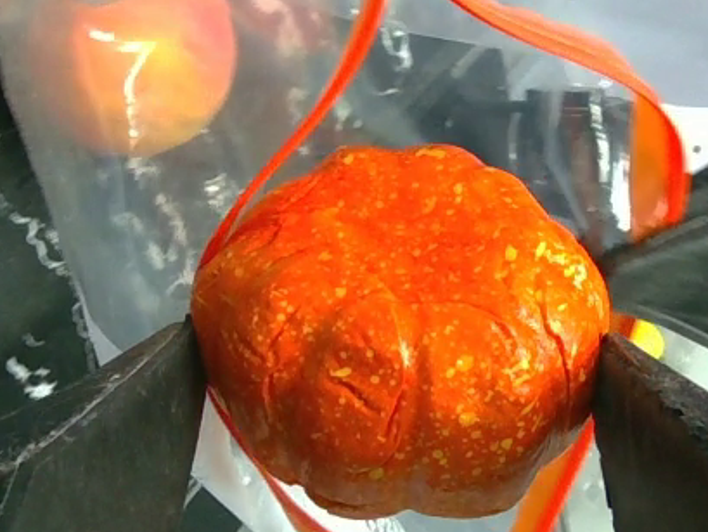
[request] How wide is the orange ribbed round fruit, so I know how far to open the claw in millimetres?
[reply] 69 millimetres
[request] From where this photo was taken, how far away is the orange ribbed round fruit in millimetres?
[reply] 117 millimetres
